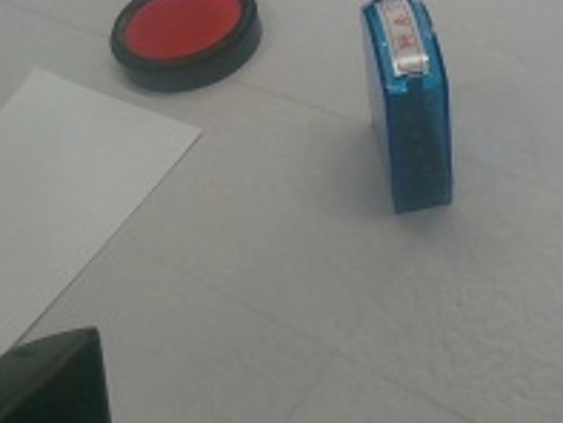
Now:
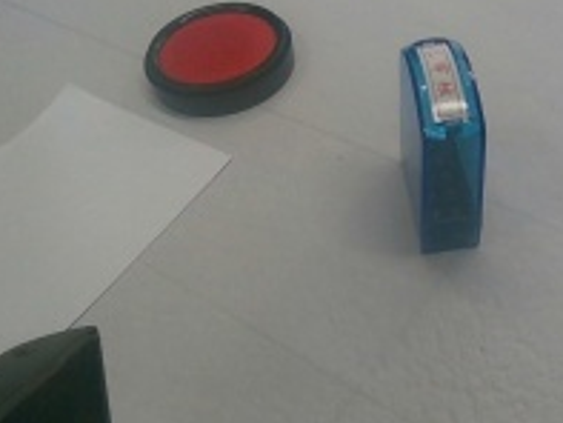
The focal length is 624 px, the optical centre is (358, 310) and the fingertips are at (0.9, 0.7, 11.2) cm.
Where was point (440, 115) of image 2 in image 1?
[400, 69]
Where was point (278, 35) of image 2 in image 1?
[243, 5]
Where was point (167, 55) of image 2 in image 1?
[132, 32]
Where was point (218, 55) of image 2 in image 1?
[184, 29]
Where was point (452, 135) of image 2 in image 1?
[415, 89]
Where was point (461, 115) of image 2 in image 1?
[421, 68]
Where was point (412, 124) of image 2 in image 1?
[375, 81]
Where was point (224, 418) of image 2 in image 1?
[204, 387]
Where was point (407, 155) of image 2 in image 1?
[375, 116]
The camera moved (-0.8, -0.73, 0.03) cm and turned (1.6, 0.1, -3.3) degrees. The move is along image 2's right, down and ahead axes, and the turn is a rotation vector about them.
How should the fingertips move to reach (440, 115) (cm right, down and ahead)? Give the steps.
In image 1: (400, 69)
Lens distortion: small
Corrected for the turn = (400, 69) rotated by (-1.6, -0.1, 3.3) degrees = (412, 92)
Shift in x = 412 - 440 = -28 px
Pixels from centre = 412 - 358 = 54 px
Depth = (focal length * move right - pixels from centre * move ahead) / shift = (624 * (-0.8) - 54 * 0.03) / (-28) = (-499.2 - 1.62) / (-28) = -500.82 / (-28) = 17.9 cm
Right of the camera = (x - centre x) * depth / focal length = (440 - 358) * 17.9 / 624 = 2.4 cm
Down from the camera = (y - centre y) * depth / focal length = (115 - 310) * 17.9 / 624 = -5.6 cm
Offset = (right, down, depth) - fingertips = (2.4, -5.6, 17.9) - (0.9, 0.7, 11.2) = (1.5, -6.3, 6.7) cm
Between the fingers? no
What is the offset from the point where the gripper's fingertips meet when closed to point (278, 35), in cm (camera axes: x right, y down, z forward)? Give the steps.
In image 1: (243, 5)
Lens distortion: small
Corrected for the turn = (243, 5) rotated by (-1.6, -0.1, 3.3) degrees = (260, 20)
Shift in x = 260 - 278 = -18 px
Pixels from centre = 260 - 358 = -98 px
Depth = (focal length * move right - pixels from centre * move ahead) / shift = (624 * (-0.8) - (-98) * 0.03) / (-18) = (-499.2 - (-2.94)) / (-18) = -496.26 / (-18) = 27.6 cm
Right of the camera = (x - centre x) * depth / focal length = (278 - 358) * 27.6 / 624 = -3.5 cm
Down from the camera = (y - centre y) * depth / focal length = (35 - 310) * 27.6 / 624 = -12.2 cm
Offset = (right, down, depth) - fingertips = (-3.5, -12.2, 27.6) - (0.9, 0.7, 11.2) = (-4.4, -12.9, 16.4) cm
Between the fingers? no
